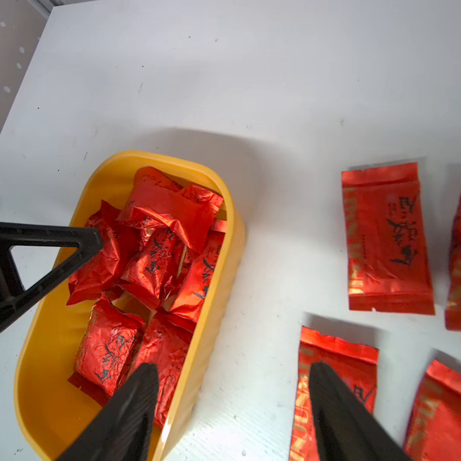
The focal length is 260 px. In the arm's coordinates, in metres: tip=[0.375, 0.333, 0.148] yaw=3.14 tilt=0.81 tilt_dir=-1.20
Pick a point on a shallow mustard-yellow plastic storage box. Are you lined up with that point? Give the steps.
Shallow mustard-yellow plastic storage box: pixel (54, 410)
Going straight down, the gripper lands at: (288, 337)
Gap right in the picture ≈ -0.206 m
Gap up in the picture ≈ -0.062 m
Picture right, in the arm's axes = (cos(yaw), sin(yaw)) = (cos(3.14), sin(3.14)) = (-1.000, 0.002)
Picture up, in the arm's axes = (-sin(yaw), cos(yaw)) = (-0.002, -1.000)
Move = gap right · picture right + gap up · picture up = -0.206 · (-1.000, 0.002) + (-0.062) · (-0.002, -1.000) = (0.206, 0.062) m
New position = tip + move = (0.375, 0.333) + (0.206, 0.062) = (0.581, 0.395) m
Length of the move = √(0.206² + 0.062²) = 0.215 m
Lined up (within 0.02 m)? 0.215 ≥ 0.02, so no
